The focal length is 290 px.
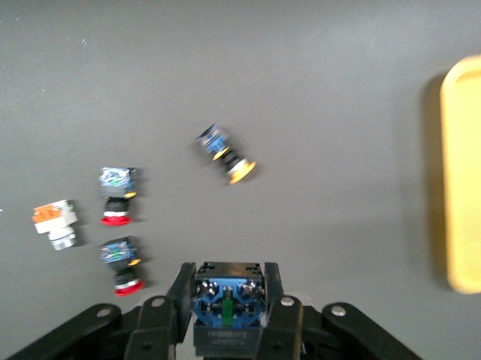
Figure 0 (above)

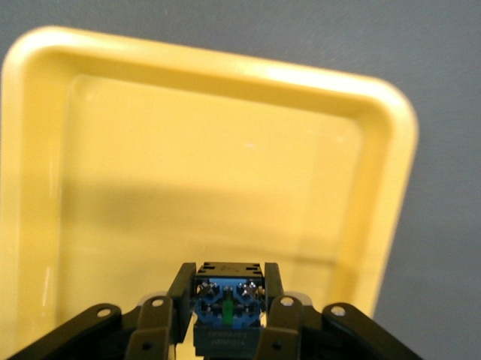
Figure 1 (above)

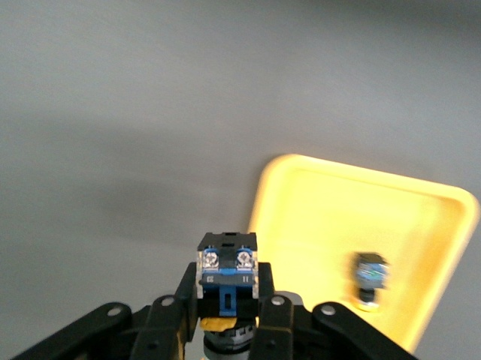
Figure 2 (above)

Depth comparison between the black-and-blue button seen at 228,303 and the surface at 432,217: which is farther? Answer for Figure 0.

The surface at 432,217

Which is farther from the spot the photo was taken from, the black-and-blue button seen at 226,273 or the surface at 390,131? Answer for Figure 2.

The surface at 390,131

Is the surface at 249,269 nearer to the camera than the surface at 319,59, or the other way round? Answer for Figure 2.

The surface at 249,269

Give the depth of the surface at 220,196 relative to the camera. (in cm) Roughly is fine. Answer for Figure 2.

38 cm

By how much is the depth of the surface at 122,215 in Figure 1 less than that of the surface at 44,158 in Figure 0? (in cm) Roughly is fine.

17 cm

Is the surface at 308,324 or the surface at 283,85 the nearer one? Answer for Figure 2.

The surface at 308,324

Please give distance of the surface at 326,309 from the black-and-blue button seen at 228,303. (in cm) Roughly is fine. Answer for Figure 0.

5 cm

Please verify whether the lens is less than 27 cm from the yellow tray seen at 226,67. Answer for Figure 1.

Yes

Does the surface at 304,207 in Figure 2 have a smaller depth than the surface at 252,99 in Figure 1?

No

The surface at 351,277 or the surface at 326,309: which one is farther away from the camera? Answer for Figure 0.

The surface at 351,277

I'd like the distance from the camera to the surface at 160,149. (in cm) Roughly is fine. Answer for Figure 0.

40 cm

